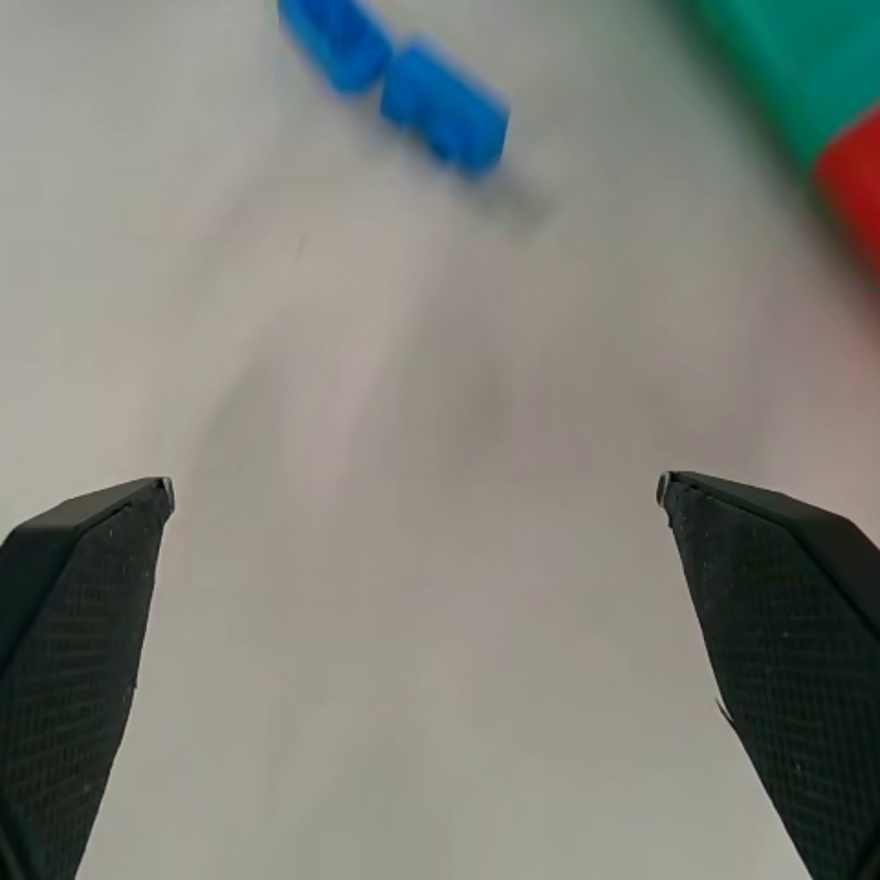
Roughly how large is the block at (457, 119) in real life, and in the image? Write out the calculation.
True span ≈ 3.3 cm
Edges: (389, 69), (501, 152)
Span in pixels = sqrt((501 - 389)^2 + (152 - 69)^2) = 139 px
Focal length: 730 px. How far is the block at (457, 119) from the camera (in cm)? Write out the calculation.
Depth = focal length * true span / span in pixels = 730 * 3.3 / 139 = 17.3 cm
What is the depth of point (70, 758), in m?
0.07
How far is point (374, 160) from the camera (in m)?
0.18
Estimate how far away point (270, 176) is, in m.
0.18
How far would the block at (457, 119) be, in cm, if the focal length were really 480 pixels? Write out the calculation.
Depth = focal length * true span / span in pixels = 480 * 3.3 / 139 = 11.4 cm
